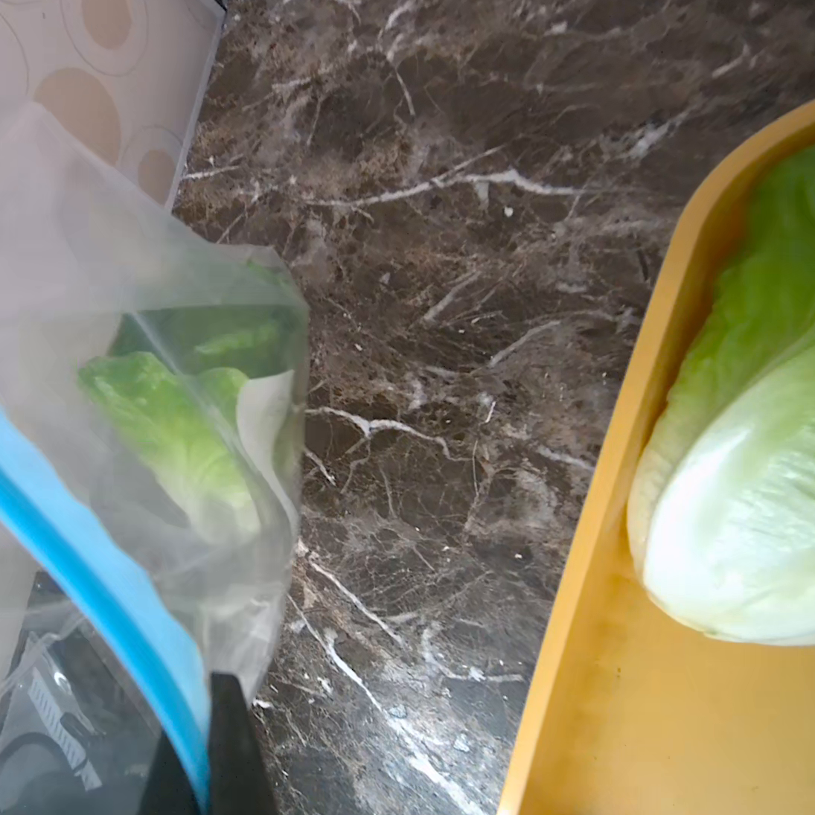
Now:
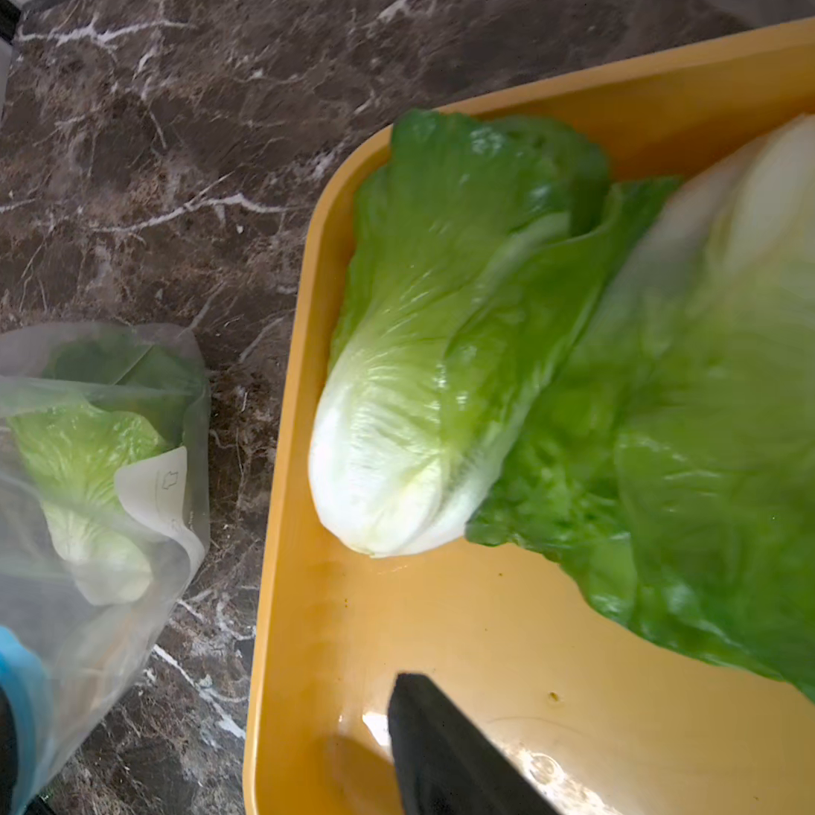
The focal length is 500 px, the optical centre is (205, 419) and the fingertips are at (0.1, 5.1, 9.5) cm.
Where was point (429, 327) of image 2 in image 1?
out of view
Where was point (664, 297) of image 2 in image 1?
out of view
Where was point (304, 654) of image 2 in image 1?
[567, 723]
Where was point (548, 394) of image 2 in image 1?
out of view
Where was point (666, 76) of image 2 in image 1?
out of view
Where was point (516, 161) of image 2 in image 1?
out of view
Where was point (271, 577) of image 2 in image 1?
[563, 632]
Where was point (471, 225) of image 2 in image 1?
out of view
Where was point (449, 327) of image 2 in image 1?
out of view
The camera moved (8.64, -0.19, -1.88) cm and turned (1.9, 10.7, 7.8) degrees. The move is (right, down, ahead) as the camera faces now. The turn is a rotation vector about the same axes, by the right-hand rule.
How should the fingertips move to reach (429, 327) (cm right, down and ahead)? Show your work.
Match in image 1: out of view, so can't triangulate
Depth ~ 18.9 cm
Right of the camera ~ 8.5 cm
Down from the camera ~ -3.3 cm
From the fingertips = (right, down, depth) - fingertips = (8.5, -3.3, 18.9) - (0.1, 5.1, 9.5) = (8.4, -8.4, 9.4) cm
Is that point where the fingertips would close? no
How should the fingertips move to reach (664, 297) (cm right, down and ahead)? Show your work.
Match in image 1: out of view, so can't triangulate
Depth ~ 17.0 cm
Right of the camera ~ 15.7 cm
Down from the camera ~ -3.9 cm
From the fingertips = (right, down, depth) - fingertips = (15.7, -3.9, 17.0) - (0.1, 5.1, 9.5) = (15.6, -9.0, 7.5) cm
Is that point where the fingertips would close? no
